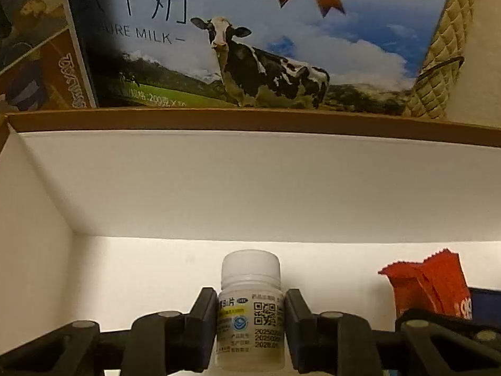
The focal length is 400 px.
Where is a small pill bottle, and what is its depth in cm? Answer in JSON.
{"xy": [248, 315], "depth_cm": 12.7}
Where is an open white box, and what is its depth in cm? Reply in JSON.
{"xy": [305, 178], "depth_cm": 16.7}
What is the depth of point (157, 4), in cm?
18.3
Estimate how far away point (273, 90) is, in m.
0.206
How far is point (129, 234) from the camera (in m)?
0.212
